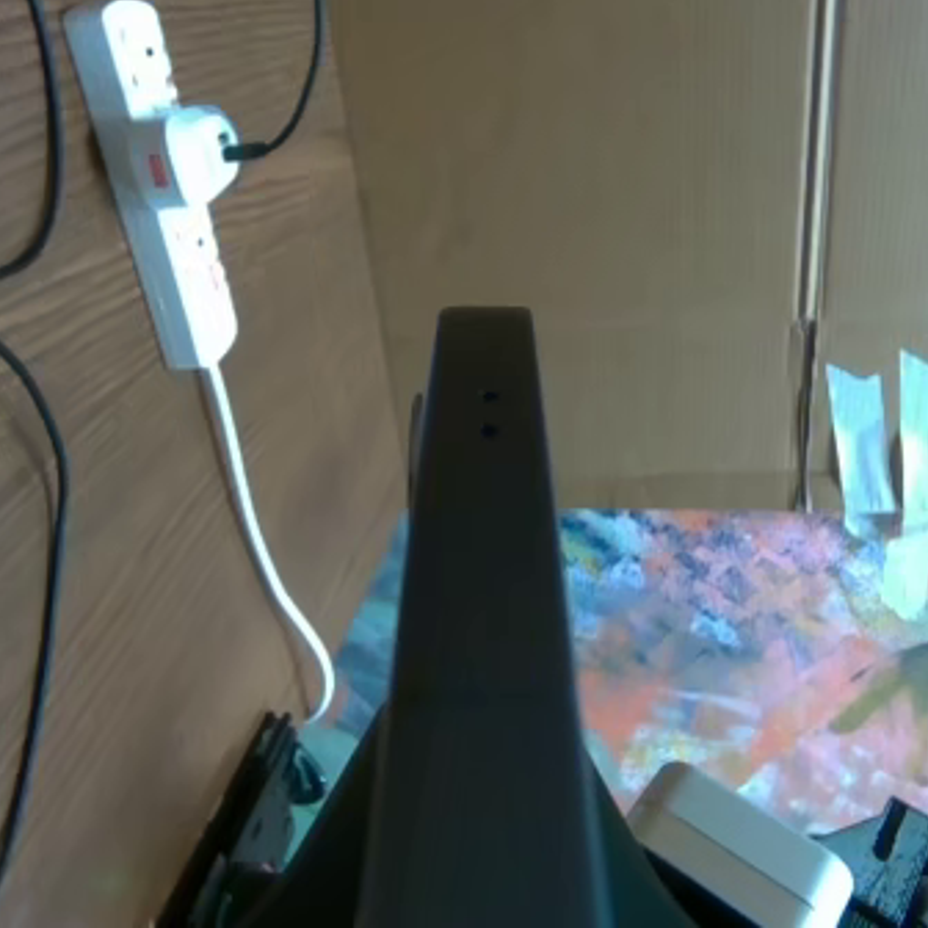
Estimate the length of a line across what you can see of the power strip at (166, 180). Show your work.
Actual span ≈ 6.6 cm
Edge pixels: (114, 196), (227, 162)
Span in the image = √((227 - 114)² + (196 - 162)²) = 118 px
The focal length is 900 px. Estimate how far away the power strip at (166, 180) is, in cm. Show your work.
Distance from the camera = focal length × actual span / span in the image = 900 × 6.6 / 118 = 50.3 cm
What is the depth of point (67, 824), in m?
0.457
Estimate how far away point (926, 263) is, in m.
0.849
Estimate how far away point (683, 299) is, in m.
0.903
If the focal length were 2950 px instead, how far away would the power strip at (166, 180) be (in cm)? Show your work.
Distance from the camera = focal length × actual span / span in the image = 2950 × 6.6 / 118 = 165.0 cm
